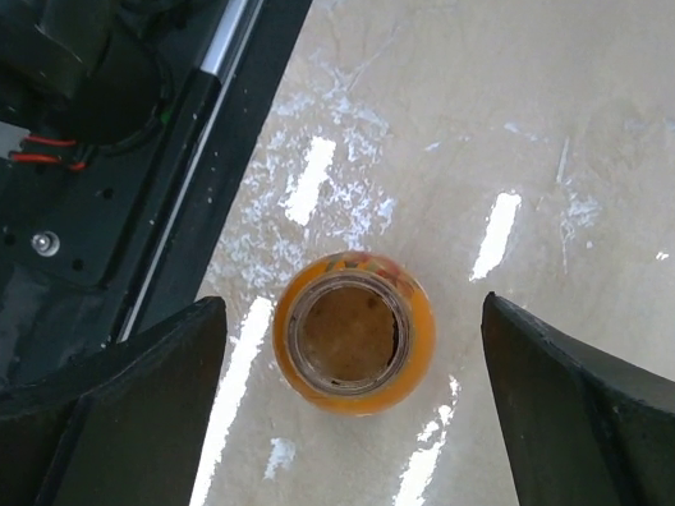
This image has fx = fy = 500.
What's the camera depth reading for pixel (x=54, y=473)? Roughly 0.065 m.
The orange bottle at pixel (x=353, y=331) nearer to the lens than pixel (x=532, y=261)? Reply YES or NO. YES
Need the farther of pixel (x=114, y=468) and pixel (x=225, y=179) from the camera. Pixel (x=225, y=179).
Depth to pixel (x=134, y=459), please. 0.089 m or so.
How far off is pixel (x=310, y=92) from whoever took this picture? Its depth is about 0.279 m.
